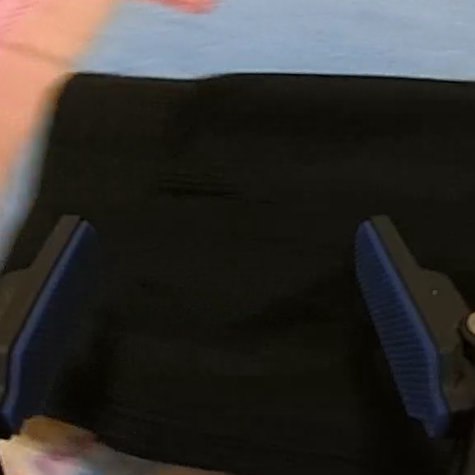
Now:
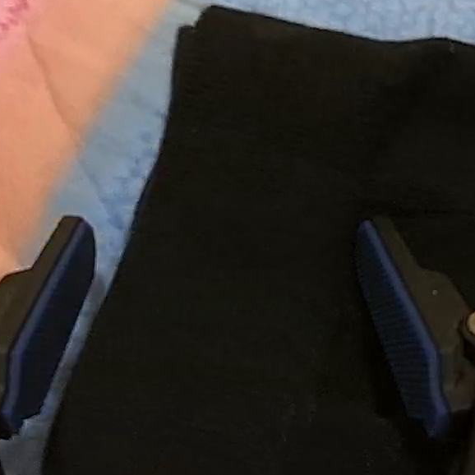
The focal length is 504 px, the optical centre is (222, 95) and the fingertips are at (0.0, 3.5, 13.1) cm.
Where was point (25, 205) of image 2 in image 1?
out of view
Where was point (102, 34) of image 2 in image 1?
[21, 101]
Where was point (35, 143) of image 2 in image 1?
out of view
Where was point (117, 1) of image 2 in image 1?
[30, 76]
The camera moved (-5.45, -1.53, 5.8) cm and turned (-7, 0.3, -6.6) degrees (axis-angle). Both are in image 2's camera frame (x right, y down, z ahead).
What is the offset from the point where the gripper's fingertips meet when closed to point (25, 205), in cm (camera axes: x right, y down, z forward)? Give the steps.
Match in image 1: out of view, so can't triangulate
Estimated depth ≈ 13.6 cm
Right of the camera ≈ -5.7 cm
Down from the camera ≈ 3.2 cm
From the fingertips = (right, down, depth) - fingertips = (-5.7, 3.2, 13.6) - (0.0, 3.5, 13.1) = (-5.7, -0.3, 0.5) cm
Would the fingertips close on that exact spot? no
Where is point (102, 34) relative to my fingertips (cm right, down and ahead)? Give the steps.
Match in image 1: (21, 101)
Lens distortion: too large to triangulate
Estimated depth ≈ 16.2 cm
Right of the camera = (x - centre x) × depth / focal length = (102 - 222) × 16.2 / 504 = -3.9 cm
Down from the camera = (y - centre y) × depth / focal length = (34 - 95) × 16.2 / 504 = -2.0 cm
From the fingertips = (right, down, depth) - fingertips = (-3.9, -2.0, 16.2) - (0.0, 3.5, 13.1) = (-3.9, -5.5, 3.1) cm
Would the fingertips close on that exact spot? no
